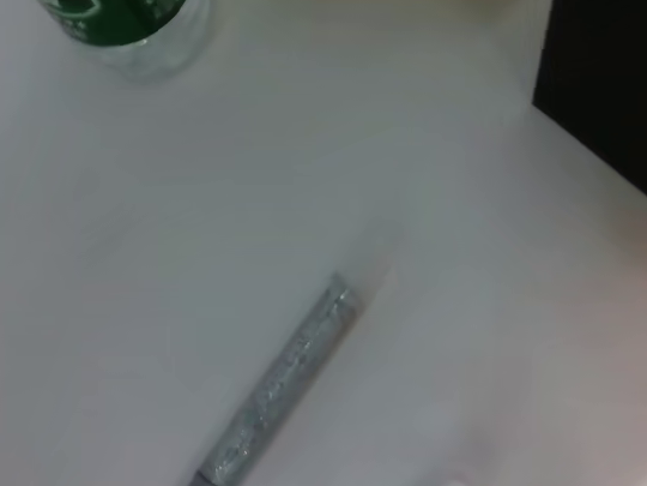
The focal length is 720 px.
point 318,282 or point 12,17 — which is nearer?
point 318,282

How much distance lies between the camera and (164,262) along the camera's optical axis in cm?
27.2

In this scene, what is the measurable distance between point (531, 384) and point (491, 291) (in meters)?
0.034

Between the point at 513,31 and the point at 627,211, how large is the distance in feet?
0.264

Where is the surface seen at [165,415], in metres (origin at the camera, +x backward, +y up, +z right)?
(-0.254, -0.061, -0.055)

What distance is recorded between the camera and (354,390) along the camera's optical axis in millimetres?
246

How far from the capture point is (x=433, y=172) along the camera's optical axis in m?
0.266

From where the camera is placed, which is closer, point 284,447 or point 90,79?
point 284,447

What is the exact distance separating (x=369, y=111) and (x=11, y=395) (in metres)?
0.169

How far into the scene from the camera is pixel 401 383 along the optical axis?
245 mm

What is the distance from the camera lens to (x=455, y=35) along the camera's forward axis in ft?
0.922

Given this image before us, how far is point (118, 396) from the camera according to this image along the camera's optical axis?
0.850ft

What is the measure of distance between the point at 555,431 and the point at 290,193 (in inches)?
4.86

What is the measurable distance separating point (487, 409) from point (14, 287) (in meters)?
0.180

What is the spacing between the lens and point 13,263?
282mm

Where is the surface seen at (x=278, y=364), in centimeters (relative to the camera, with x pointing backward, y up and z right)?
(-24.5, -4.1, -1.5)

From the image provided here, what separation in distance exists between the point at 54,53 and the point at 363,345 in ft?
0.590

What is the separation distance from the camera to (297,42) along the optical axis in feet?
0.955

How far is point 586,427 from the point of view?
23.1 centimetres

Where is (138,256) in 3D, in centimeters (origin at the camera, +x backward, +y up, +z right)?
(-27.4, -0.5, -7.0)
